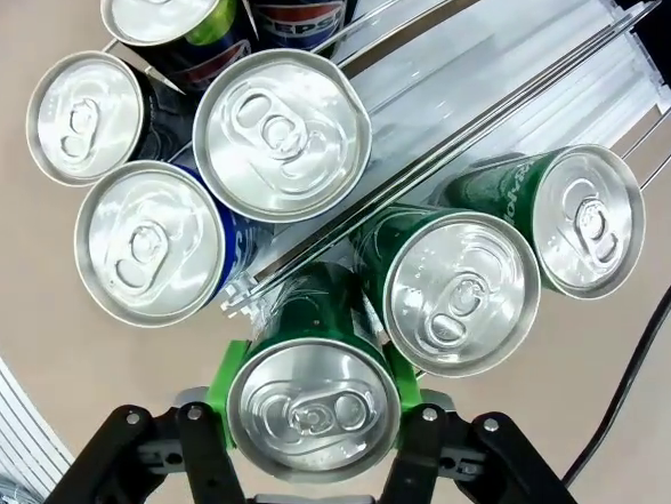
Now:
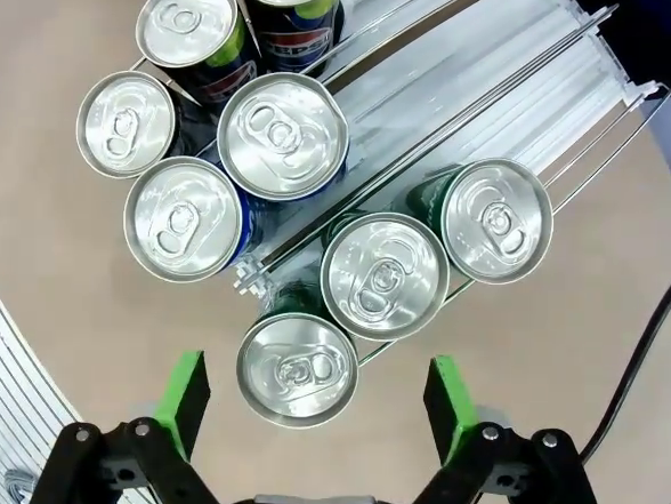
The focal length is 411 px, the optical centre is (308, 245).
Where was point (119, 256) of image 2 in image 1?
hidden
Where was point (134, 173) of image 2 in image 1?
[92, 180]
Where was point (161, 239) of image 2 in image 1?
[121, 269]
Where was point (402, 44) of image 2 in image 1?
[421, 29]
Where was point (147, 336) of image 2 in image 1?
[126, 356]
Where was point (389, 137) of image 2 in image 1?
[408, 135]
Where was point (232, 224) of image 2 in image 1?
[212, 251]
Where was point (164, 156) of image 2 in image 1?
[129, 158]
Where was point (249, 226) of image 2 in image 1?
[235, 254]
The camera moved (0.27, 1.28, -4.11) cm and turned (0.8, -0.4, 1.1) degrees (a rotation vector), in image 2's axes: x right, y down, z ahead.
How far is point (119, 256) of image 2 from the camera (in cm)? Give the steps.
Match in image 1: hidden, so can't triangulate
Depth by eye ≈ 31.0 cm
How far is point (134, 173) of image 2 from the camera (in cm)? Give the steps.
Match in image 1: (92, 180)
Lens distortion: too large to triangulate
Depth by eye ≈ 17.8 cm
